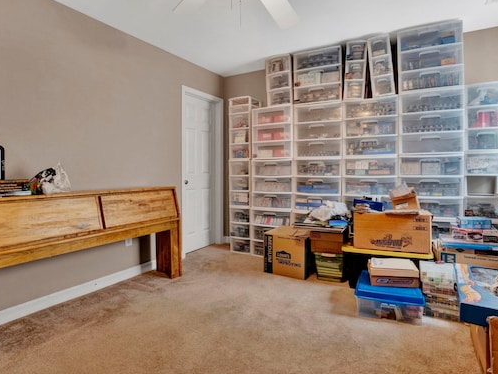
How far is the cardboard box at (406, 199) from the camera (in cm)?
251.2
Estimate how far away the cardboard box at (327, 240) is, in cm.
284.8
